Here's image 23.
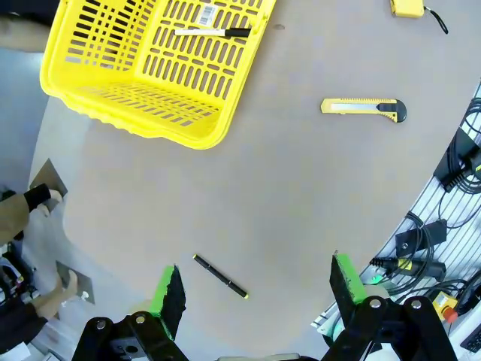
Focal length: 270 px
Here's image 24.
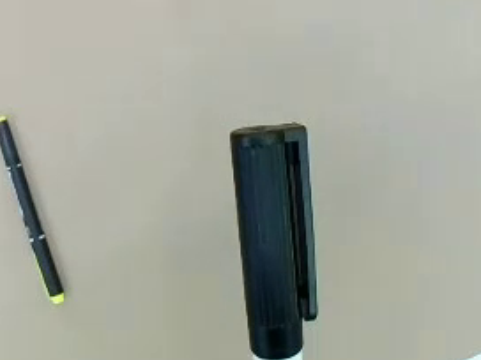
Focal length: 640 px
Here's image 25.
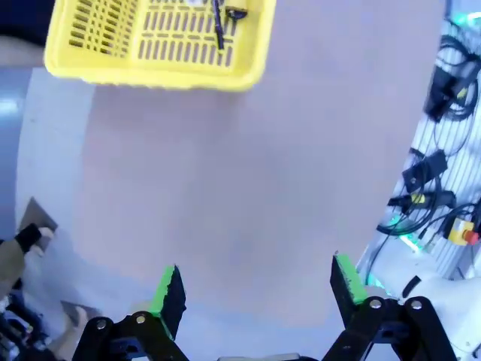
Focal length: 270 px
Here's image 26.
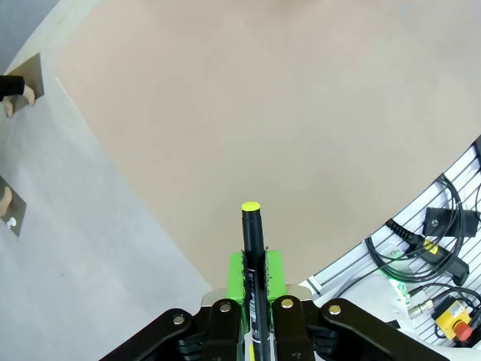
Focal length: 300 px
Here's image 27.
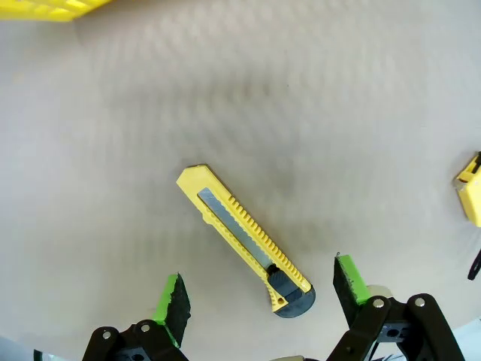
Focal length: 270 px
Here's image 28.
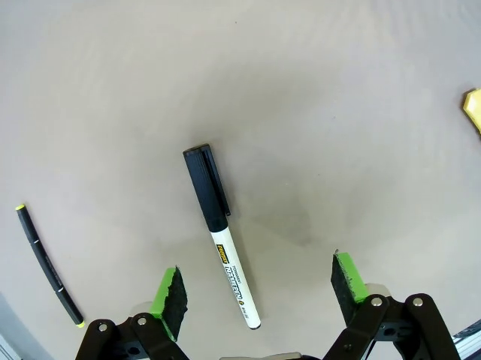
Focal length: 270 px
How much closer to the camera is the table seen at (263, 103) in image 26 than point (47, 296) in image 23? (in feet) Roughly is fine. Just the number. 4
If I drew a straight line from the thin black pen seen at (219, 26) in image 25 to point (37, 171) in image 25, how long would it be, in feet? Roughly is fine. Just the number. 5
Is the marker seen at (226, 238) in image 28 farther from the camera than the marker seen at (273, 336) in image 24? yep
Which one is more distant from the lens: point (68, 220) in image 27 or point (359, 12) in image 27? point (68, 220) in image 27
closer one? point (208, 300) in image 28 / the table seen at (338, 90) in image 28 table seen at (338, 90) in image 28
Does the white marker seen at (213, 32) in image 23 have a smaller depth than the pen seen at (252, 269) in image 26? nope
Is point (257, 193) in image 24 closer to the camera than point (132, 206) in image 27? yep
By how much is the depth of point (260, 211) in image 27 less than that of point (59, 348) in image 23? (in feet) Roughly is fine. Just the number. 6
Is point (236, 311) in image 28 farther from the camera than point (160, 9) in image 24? nope
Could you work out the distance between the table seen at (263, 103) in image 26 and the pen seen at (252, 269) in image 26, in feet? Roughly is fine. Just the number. 1
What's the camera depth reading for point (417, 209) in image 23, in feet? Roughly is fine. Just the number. 2
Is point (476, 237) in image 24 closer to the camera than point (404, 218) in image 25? yep
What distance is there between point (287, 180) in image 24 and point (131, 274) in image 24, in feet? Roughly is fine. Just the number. 1
